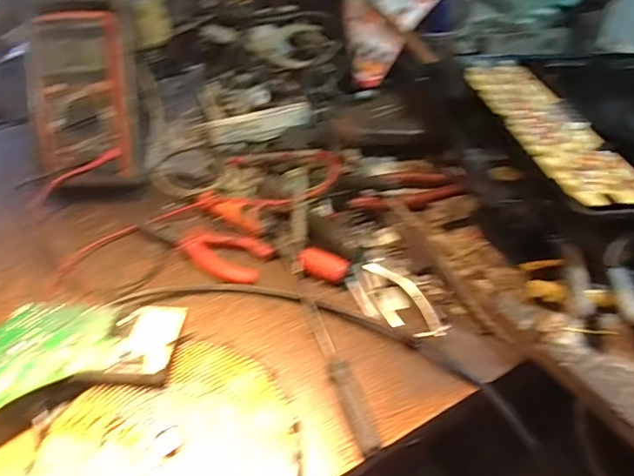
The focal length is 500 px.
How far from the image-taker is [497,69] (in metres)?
0.570

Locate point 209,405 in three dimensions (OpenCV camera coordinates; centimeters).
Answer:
(-8.0, 12.5, 37.3)

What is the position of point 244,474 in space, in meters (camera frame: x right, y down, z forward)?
(-0.049, 0.161, 0.340)

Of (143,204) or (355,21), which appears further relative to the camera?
(355,21)

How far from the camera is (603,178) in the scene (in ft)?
1.330

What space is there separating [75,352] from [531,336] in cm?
36.4

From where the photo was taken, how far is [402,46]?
63.2 centimetres

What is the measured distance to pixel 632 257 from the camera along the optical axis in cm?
41.3

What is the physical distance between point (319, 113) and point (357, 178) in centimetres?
15.6

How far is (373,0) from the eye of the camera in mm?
667

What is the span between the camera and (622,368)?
1.258 feet

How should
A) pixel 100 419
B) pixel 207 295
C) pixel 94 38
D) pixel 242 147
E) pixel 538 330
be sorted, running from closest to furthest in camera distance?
pixel 100 419 → pixel 538 330 → pixel 207 295 → pixel 94 38 → pixel 242 147

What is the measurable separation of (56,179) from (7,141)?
0.460 ft

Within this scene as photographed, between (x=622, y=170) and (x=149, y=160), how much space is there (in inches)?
19.42

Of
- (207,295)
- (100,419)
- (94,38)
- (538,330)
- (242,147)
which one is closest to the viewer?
(100,419)

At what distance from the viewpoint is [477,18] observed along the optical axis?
67.9cm

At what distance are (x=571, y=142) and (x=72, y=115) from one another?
1.670ft

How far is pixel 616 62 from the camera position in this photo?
0.607 m

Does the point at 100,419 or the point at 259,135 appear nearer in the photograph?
the point at 100,419

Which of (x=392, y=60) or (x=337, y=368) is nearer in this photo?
(x=337, y=368)

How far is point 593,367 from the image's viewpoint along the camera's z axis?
0.384 m

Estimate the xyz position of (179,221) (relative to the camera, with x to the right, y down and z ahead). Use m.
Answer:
(-0.147, -0.018, 0.539)

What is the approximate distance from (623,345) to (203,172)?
46.2cm
